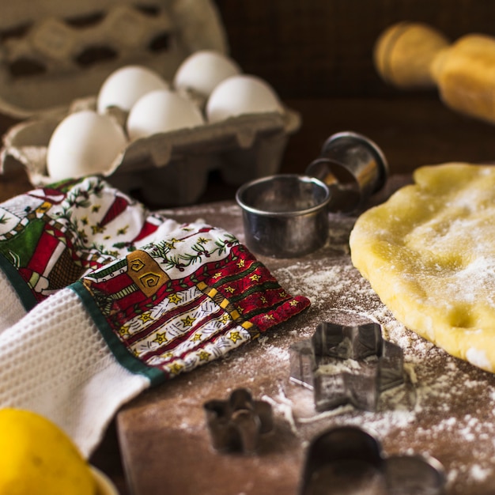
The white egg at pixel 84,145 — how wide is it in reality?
1.6 inches.

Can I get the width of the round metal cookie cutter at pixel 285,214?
1.9 inches.

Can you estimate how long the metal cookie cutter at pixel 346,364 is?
2.1 inches.

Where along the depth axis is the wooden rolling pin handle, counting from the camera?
31.4 inches.

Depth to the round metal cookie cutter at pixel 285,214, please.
22.5 inches.

